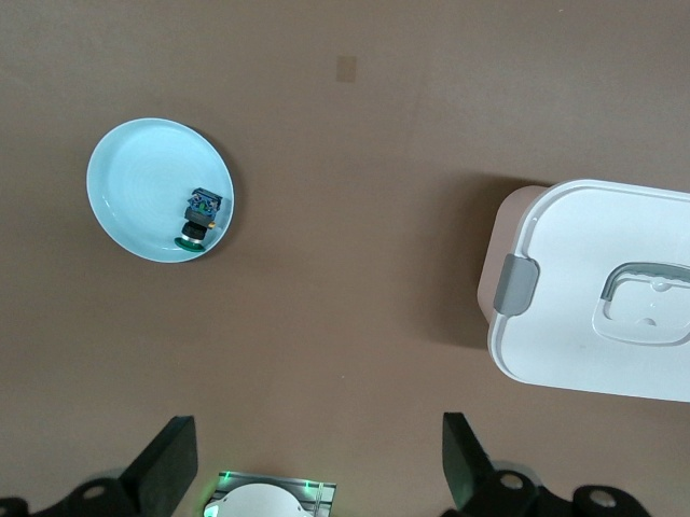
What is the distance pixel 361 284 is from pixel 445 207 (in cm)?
15.7

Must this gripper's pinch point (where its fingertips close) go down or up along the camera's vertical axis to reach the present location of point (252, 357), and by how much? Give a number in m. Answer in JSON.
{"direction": "down", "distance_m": 0.079}

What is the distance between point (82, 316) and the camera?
1.954 feet

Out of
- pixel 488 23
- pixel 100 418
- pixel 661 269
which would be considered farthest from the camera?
pixel 100 418

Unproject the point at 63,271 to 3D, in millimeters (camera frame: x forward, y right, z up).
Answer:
(574, -395, -12)

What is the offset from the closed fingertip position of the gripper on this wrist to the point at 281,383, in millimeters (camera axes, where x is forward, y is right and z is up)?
(477, -92, -124)

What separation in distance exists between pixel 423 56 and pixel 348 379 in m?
0.46

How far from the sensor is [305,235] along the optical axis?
1.861 ft

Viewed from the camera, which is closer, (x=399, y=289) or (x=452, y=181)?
(x=452, y=181)

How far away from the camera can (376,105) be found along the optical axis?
0.52m

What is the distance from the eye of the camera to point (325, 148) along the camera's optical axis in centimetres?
53.2

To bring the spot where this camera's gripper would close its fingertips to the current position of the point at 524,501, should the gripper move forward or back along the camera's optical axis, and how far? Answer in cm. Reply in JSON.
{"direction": "back", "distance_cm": 6.8}

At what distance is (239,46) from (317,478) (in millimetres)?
661

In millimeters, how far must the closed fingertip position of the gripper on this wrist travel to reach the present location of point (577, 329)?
389

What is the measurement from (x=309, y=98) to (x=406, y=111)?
4.78 inches

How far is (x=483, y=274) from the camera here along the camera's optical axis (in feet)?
1.87

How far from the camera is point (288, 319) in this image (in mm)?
606

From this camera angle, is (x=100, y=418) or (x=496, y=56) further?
(x=100, y=418)

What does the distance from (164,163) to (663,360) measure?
2.098 feet

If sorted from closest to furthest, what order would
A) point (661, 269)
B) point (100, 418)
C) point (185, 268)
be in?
point (661, 269) < point (185, 268) < point (100, 418)

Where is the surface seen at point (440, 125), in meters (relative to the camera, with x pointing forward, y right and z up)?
(0.527, 0.116, 0.174)

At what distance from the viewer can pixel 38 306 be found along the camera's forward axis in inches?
23.19

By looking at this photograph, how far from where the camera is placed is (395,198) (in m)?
0.56

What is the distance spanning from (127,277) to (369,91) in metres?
0.41

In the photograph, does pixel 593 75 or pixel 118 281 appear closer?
pixel 593 75

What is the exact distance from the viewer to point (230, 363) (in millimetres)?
627

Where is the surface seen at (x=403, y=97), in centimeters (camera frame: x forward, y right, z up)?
(51.5, 6.8, 20.5)
